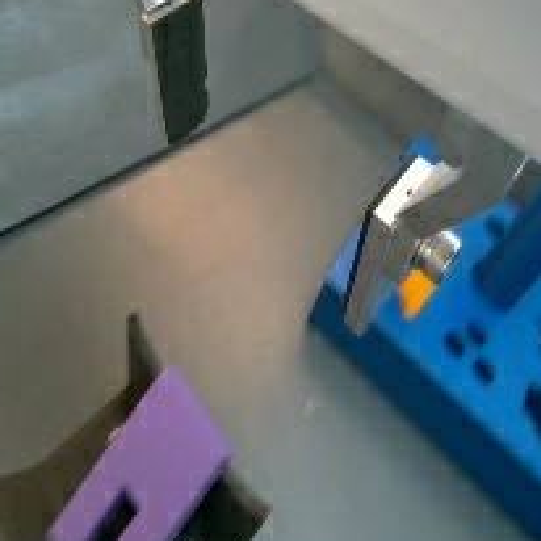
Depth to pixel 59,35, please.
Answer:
Approx. 35.7cm
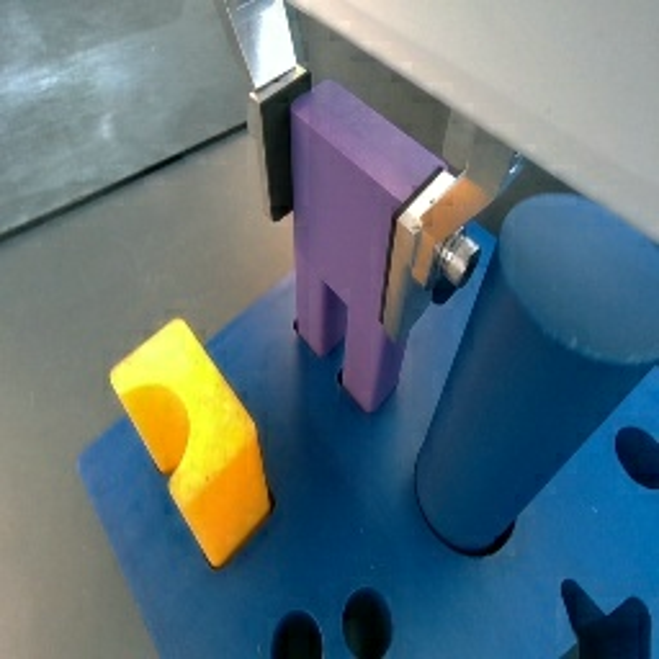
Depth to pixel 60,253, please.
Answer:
Approx. 30.0cm
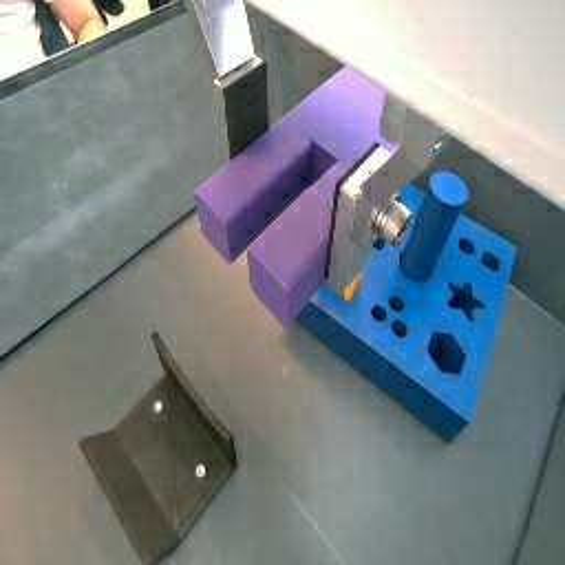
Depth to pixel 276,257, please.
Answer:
Approx. 11.7cm
